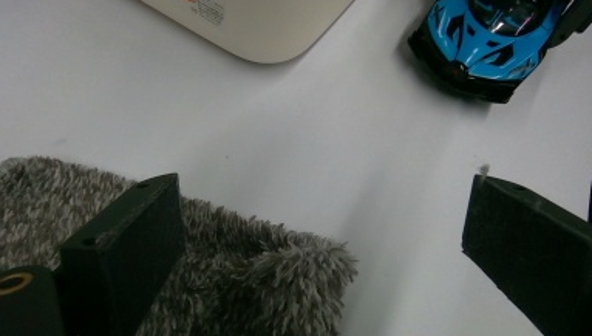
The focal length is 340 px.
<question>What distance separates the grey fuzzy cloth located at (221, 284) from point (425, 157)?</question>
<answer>12.6 cm</answer>
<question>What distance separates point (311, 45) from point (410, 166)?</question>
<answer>9.6 cm</answer>
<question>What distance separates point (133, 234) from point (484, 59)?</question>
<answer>19.5 cm</answer>
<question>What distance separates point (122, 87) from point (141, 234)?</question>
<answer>13.8 cm</answer>
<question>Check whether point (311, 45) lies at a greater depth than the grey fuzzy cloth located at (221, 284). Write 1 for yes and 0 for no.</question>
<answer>1</answer>
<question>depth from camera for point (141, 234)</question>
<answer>7.3 cm</answer>
